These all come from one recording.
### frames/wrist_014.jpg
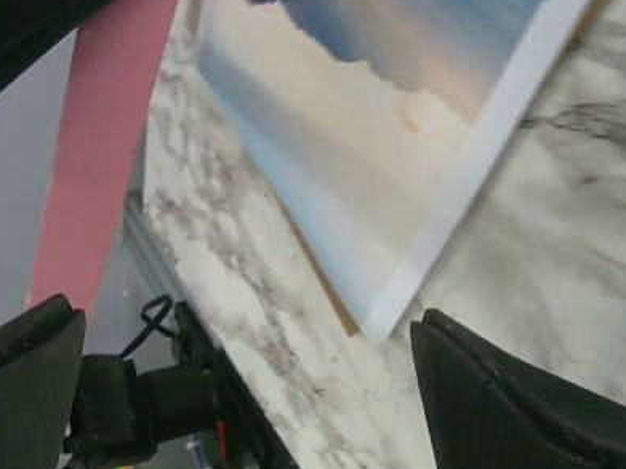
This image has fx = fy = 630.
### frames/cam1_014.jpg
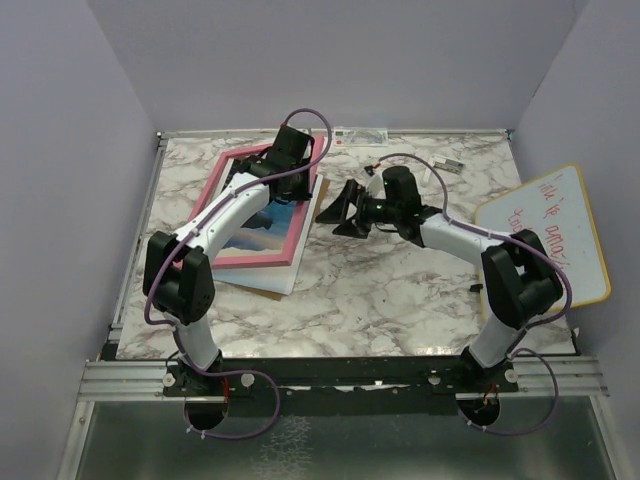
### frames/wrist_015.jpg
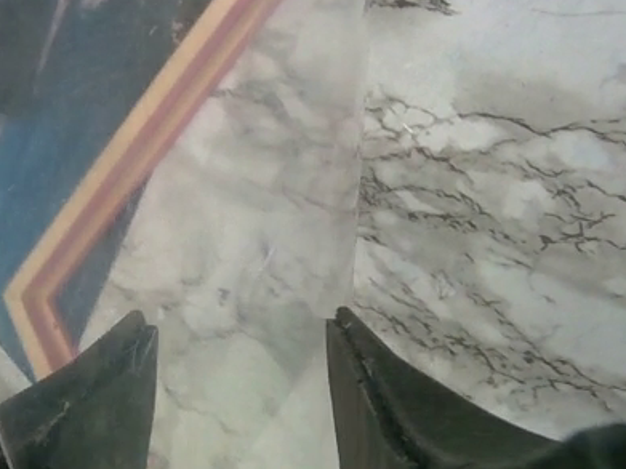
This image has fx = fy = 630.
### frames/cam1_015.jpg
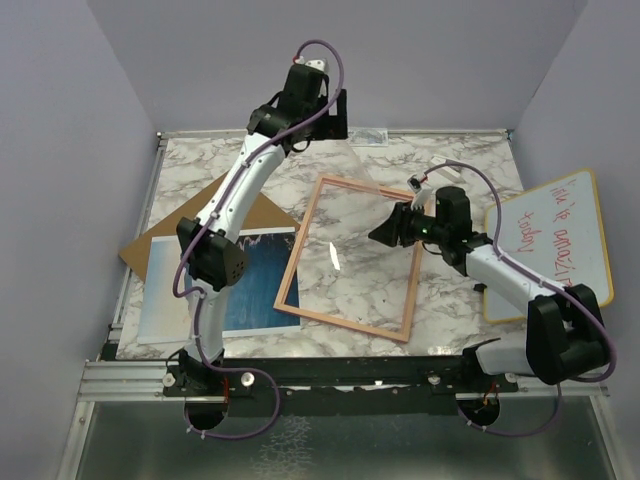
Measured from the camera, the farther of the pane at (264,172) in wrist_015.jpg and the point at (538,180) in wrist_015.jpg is the pane at (264,172) in wrist_015.jpg.
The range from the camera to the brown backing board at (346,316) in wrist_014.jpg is 36.9 cm.
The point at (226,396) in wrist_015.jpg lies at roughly 30.7 cm from the camera.
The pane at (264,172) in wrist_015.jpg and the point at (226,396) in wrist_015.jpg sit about 11.3 cm from each other.
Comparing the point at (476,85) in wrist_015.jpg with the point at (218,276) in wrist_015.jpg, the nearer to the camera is the point at (476,85) in wrist_015.jpg.
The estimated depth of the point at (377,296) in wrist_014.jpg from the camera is 34.5 cm.
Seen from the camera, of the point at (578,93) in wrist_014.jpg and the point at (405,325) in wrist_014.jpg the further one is the point at (405,325) in wrist_014.jpg.
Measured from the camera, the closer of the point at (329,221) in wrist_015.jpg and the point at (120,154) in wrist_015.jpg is the point at (329,221) in wrist_015.jpg.
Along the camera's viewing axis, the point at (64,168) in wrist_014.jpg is 16.5 cm out.
